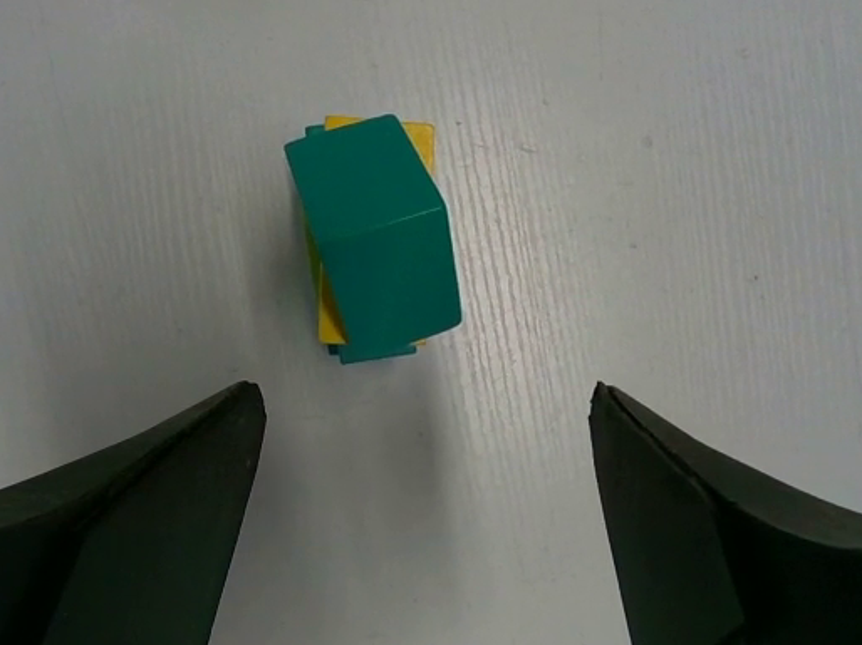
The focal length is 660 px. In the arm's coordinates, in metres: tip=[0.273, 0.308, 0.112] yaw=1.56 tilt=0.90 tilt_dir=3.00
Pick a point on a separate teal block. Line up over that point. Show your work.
Separate teal block: pixel (376, 213)
Where the gripper would land: (393, 371)
Gap right in the image ≈ -0.012 m
Gap up in the image ≈ 0.038 m
Image right, in the arm's axes = (cos(yaw), sin(yaw)) = (cos(1.56), sin(1.56)) = (0.011, 1.000)
Image up, in the arm's axes = (-sin(yaw), cos(yaw)) = (-1.000, 0.011)
Move = gap right · image right + gap up · image up = -0.012 · (0.011, 1.000) + 0.038 · (-1.000, 0.011) = (-0.038, -0.012) m
New position = tip + move = (0.273, 0.308) + (-0.038, -0.012) = (0.235, 0.296) m
Length of the move = √((-0.038)² + (-0.012)²) = 0.040 m
Lined up already (within 0.02 m)? 0.040 ≥ 0.02, so no
